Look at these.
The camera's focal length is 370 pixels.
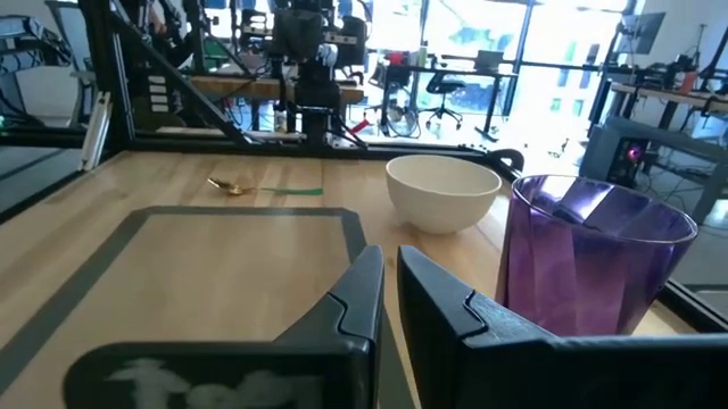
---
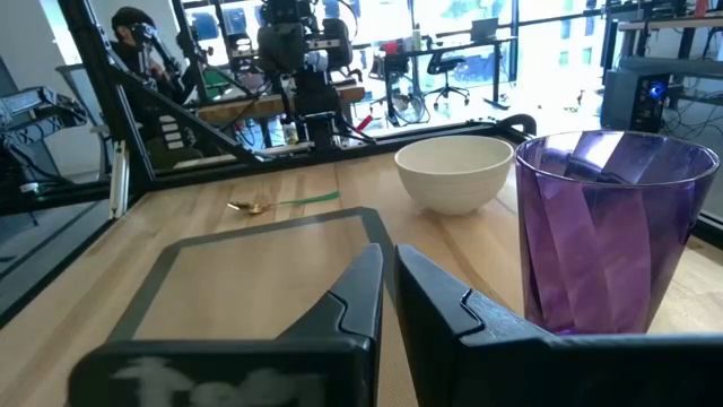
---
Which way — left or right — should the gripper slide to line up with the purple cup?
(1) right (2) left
1
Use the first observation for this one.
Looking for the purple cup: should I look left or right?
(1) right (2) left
1
